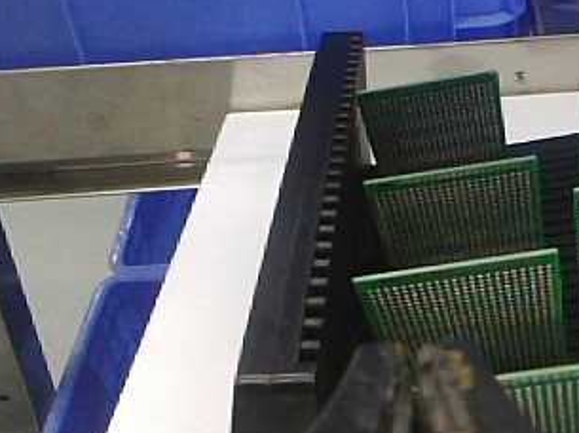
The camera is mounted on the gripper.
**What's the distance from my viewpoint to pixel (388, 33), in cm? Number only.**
57.2

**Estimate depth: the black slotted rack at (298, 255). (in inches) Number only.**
11.0

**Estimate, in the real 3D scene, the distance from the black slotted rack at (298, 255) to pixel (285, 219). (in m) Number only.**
0.020

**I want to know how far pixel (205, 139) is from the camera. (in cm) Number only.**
61.7

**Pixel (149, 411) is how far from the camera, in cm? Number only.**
37.6

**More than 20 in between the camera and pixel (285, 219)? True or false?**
False.

